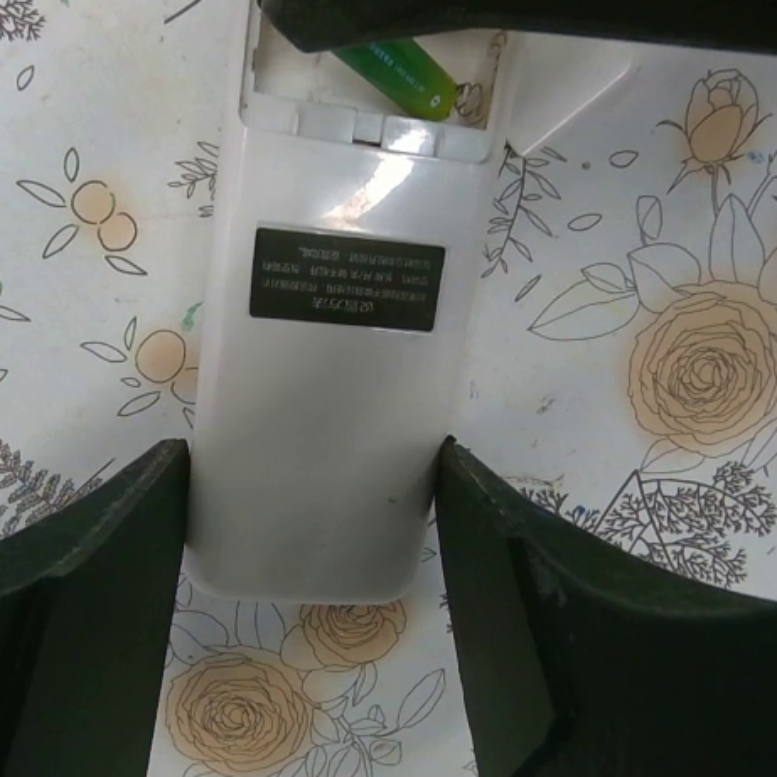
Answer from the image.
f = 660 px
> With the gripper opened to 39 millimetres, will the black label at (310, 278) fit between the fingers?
yes
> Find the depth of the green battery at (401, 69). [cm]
12.2 centimetres
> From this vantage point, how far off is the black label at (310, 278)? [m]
0.130 metres
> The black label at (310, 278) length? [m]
0.037 metres
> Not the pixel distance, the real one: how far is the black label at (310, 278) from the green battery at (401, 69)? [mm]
42 millimetres
